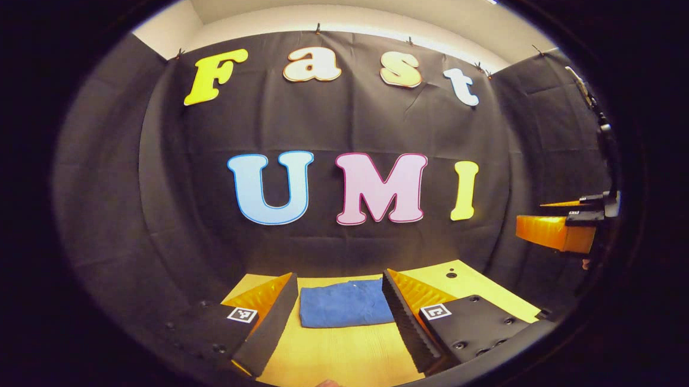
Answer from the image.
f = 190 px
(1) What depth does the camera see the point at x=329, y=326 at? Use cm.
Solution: 45.8cm
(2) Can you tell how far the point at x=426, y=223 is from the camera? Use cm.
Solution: 76.5cm
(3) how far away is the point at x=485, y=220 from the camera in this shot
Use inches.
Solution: 31.1in
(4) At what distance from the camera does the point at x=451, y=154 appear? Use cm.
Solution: 71.1cm
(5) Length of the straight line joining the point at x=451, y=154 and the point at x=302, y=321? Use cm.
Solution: 92.1cm
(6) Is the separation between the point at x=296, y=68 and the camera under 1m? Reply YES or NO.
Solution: YES
